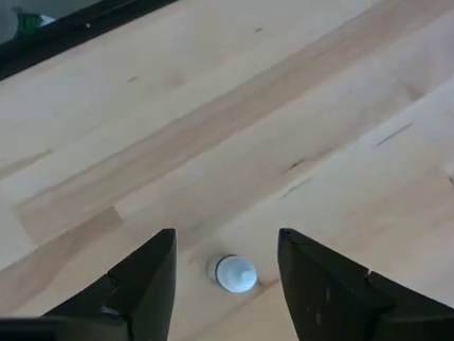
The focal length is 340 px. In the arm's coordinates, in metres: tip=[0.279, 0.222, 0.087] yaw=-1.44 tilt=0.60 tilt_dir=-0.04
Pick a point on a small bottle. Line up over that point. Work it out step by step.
Small bottle: at (232, 271)
Going straight down, the gripper lands at: (201, 258)
Gap right in the picture ≈ 0.011 m
Gap up in the picture ≈ -0.007 m
Picture right, in the arm's axes = (cos(yaw), sin(yaw)) = (cos(-1.44), sin(-1.44)) = (0.130, -0.991)
Picture up, in the arm's axes = (-sin(yaw), cos(yaw)) = (0.991, 0.130)
Move = gap right * picture right + gap up * picture up = 0.011 * (0.130, -0.991) + (-0.007) * (0.991, 0.130) = (-0.006, -0.012) m
Goal = tip + move = (0.279, 0.222) + (-0.006, -0.012) = (0.273, 0.210) m
Distance to move = sqrt((-0.006)^2 + (-0.012)^2) = 0.013 m
Already lined up (within 0.02 m)? 0.013 < 0.02, so yes
